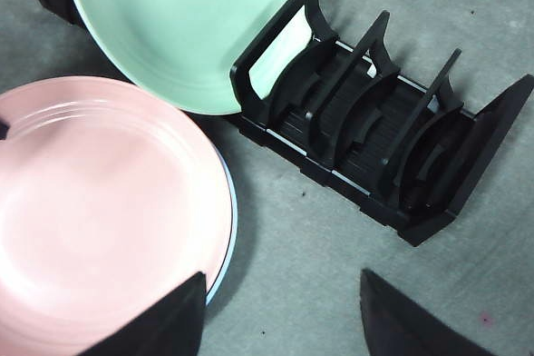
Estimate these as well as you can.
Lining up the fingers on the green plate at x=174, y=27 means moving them 0.079m to the left and 0.071m up.
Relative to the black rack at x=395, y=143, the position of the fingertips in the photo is lower.
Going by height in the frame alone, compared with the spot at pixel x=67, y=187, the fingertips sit lower.
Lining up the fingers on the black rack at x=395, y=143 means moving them 0.071m to the right and 0.004m up.
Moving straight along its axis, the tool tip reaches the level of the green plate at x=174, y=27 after 0.219m.
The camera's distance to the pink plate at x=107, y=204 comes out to 0.316m.
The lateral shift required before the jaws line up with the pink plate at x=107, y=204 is 0.134m to the left.
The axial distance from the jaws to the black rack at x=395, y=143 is 0.142m.
